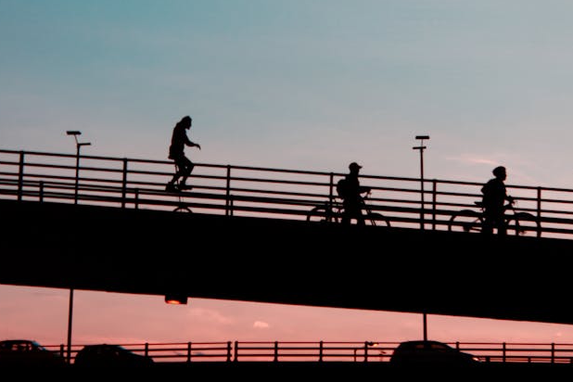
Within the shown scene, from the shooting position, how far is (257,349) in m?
35.1

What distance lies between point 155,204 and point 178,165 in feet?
5.23

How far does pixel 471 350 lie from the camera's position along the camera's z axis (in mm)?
36735

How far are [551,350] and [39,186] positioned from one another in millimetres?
19738

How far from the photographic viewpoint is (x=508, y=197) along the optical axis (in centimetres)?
2646

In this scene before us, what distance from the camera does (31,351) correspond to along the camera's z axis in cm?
3395

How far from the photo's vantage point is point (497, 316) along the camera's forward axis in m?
25.9

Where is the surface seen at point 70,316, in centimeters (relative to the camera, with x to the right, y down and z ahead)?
(-744, 433, 4267)

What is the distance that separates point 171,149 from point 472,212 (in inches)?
257

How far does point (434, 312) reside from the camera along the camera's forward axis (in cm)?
2620

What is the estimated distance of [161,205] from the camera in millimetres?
24398

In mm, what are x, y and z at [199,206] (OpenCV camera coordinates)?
(-1752, 309, 24975)

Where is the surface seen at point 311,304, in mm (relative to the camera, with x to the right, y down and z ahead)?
(509, 2354, 25623)

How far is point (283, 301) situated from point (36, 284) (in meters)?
5.23

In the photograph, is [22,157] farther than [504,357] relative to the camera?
No

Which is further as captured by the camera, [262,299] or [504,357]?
[504,357]

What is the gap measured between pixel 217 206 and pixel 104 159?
2688 millimetres

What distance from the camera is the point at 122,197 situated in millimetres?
24555

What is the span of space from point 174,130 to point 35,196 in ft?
10.8

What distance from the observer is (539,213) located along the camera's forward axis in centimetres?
2651
